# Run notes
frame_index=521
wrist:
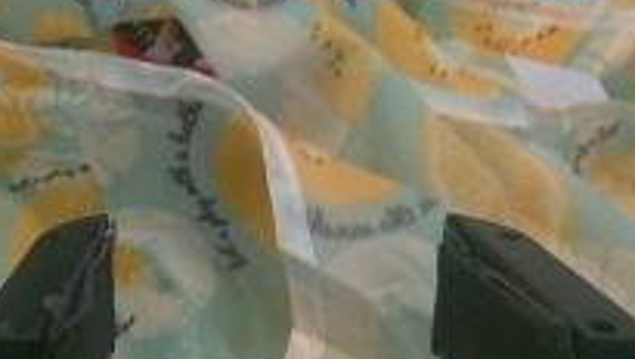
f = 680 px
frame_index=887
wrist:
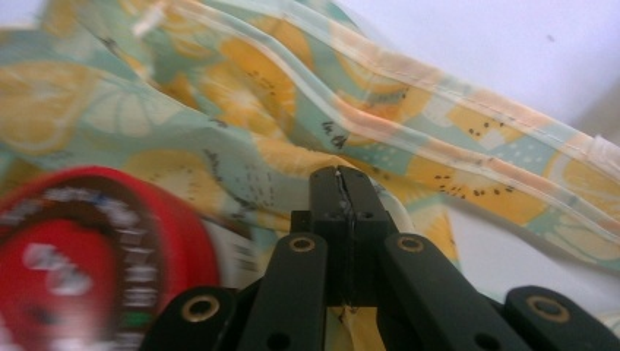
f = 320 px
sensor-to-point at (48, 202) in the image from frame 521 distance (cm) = 19
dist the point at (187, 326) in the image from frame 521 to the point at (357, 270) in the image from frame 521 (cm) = 5
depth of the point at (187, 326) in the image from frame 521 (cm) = 16
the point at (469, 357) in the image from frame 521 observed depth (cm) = 9
